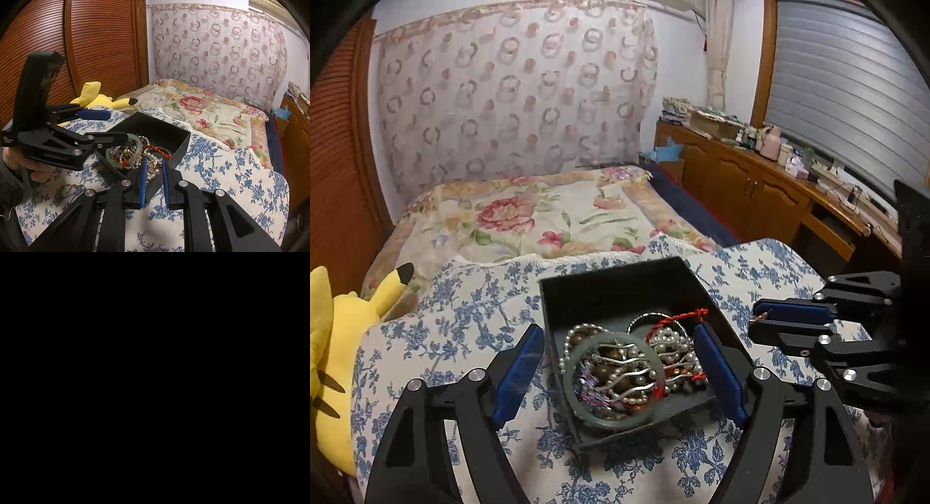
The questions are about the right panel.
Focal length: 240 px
Operator: Judging by depth only, is the black box at [620, 287] nearer to the viewer than the surface at [530, 415]? Reply YES or NO.
Robot: NO
Operator: Which is the closer of the two, the surface at [474, 378] or the blue-flowered cloth at [465, 342]? Tell me briefly.
Robot: I'd say the surface at [474, 378].
Operator: Check if the surface at [669, 201] is closer to camera than the surface at [714, 135]. Reply YES or NO.
Robot: YES
Operator: Find the real distance, not the image one, between the blue-flowered cloth at [465, 342] and the black box at [620, 287]. [cm] Tell me briefly.
Robot: Looks like 16.1 cm.
